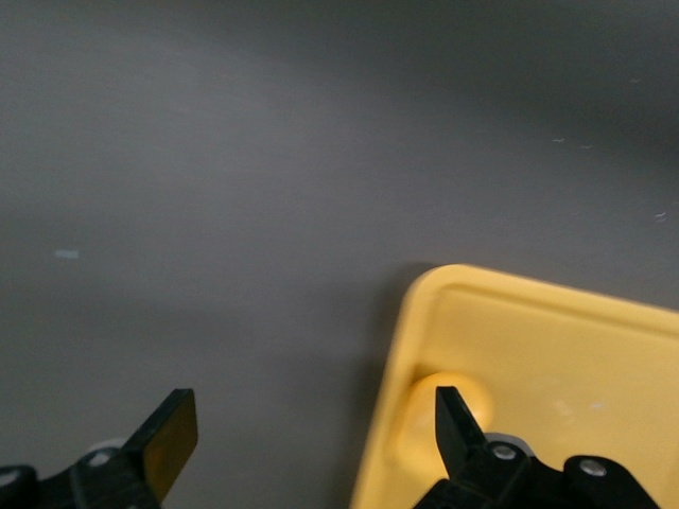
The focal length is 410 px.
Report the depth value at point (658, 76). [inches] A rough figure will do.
12 in
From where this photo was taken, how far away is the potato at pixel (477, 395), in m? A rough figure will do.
0.30 m
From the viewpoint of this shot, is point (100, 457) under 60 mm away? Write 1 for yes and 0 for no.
0
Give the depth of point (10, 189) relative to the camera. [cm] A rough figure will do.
33 cm
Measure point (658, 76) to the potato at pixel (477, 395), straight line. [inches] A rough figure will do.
11 in
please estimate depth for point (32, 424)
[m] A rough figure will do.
0.35 m
